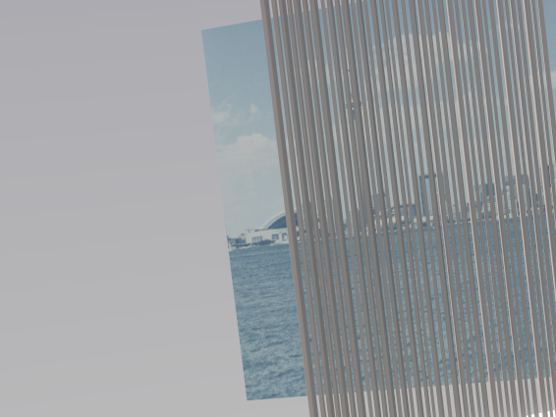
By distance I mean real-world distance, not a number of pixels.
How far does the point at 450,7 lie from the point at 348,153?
2.23ft

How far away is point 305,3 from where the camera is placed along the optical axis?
10.1ft

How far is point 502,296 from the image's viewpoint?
126 inches

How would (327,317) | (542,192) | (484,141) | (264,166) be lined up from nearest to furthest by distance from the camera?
1. (327,317)
2. (484,141)
3. (542,192)
4. (264,166)

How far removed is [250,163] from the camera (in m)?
34.3

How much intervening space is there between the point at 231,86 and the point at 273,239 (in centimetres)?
619

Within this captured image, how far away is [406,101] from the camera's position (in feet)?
10.4

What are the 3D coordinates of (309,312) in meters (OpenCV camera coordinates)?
(0.11, 0.36, 3.02)

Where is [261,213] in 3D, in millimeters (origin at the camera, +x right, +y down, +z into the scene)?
(-622, 203, 34182)

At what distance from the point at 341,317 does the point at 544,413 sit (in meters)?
0.90

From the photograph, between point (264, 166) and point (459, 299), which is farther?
point (264, 166)

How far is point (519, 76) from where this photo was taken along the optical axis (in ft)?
10.8

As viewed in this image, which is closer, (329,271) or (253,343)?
(329,271)

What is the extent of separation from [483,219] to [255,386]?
11014mm

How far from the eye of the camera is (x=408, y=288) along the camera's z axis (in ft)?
10.3

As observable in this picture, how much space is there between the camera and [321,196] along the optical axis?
3.08 metres

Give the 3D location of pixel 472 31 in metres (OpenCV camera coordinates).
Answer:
(0.72, -0.65, 3.24)

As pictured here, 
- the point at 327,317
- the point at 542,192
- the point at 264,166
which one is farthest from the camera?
the point at 264,166

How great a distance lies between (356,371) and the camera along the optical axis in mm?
3043

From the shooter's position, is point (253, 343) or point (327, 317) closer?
point (327, 317)

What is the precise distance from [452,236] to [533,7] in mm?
936

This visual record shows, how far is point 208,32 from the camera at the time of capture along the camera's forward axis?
3480 centimetres

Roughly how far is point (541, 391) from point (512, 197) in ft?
2.45
